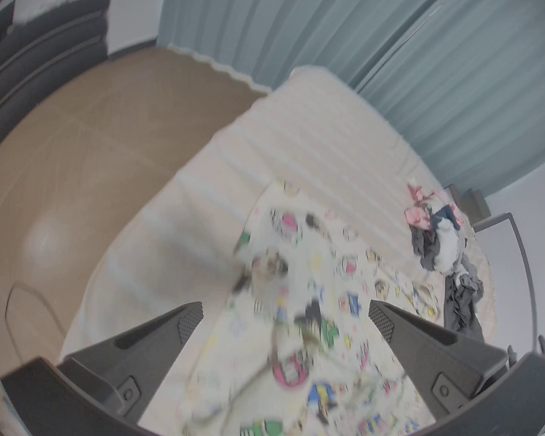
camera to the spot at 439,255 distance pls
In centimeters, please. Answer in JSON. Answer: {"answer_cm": 38.8}
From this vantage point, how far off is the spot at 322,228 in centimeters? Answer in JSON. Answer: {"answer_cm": 28.8}
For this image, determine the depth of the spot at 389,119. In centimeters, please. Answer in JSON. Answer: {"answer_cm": 104.3}
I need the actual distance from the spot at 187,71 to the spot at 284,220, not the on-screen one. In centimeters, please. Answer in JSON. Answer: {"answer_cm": 141.2}
